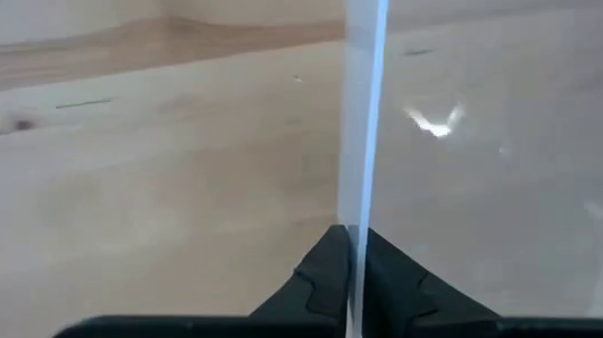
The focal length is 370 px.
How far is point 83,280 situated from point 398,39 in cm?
21.0

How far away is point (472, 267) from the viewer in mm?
205

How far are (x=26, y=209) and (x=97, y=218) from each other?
0.04 metres

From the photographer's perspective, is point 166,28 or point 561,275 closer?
point 166,28

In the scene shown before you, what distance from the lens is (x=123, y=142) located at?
192 millimetres

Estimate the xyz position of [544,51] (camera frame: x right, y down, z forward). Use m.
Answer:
(0.132, -0.064, 0.193)

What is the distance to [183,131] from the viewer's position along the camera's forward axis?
0.19m

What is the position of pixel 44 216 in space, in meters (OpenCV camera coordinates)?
(-0.132, 0.025, 0.196)

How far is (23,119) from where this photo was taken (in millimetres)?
189

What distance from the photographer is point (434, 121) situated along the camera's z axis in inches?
7.68

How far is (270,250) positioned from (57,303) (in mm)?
118

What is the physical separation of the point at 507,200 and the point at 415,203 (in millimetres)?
54

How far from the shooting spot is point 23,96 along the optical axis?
188 mm

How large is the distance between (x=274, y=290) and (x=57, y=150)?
0.13 meters

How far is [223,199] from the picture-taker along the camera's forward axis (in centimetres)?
19.7

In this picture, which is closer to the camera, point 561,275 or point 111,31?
point 111,31

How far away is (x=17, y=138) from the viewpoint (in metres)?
0.19

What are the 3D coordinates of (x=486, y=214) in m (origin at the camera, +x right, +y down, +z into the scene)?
(0.105, 0.026, 0.202)

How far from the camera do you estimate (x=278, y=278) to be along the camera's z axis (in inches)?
7.98

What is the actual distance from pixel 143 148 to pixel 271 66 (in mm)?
78
